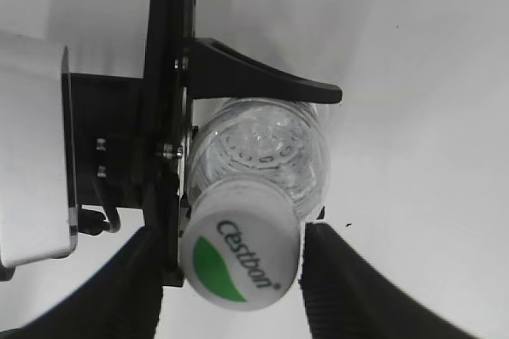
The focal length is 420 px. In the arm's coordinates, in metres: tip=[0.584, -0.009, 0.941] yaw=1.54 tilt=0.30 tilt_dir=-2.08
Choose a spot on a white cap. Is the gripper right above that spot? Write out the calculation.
White cap: pixel (237, 254)
Where the gripper would land: (233, 255)
Gap right in the image: about 0.005 m
Gap up in the image: about 0.008 m
Image right, in the arm's axes = (cos(yaw), sin(yaw)) = (cos(1.54), sin(1.54)) = (0.031, 1.000)
Image up, in the arm's axes = (-sin(yaw), cos(yaw)) = (-1.000, 0.031)
Move = gap right * image right + gap up * image up = 0.005 * (0.031, 1.000) + 0.008 * (-1.000, 0.031) = (-0.008, 0.005) m
Goal = tip + move = (0.584, -0.009) + (-0.008, 0.005) = (0.576, -0.004) m
Length of the move = sqrt((-0.008)^2 + 0.005^2) = 0.009 m
Lined up (within 0.02 m)? 0.009 < 0.02, so yes
